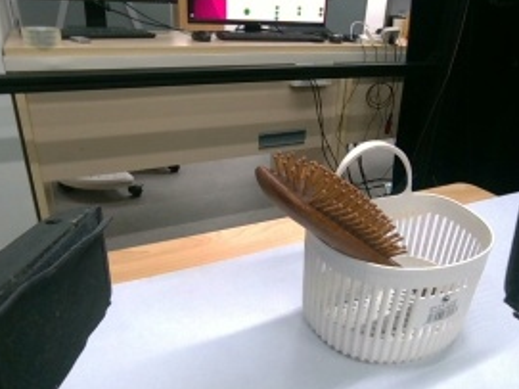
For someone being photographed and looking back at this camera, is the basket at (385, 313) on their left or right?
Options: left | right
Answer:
left
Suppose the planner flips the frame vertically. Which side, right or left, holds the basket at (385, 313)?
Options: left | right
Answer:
right
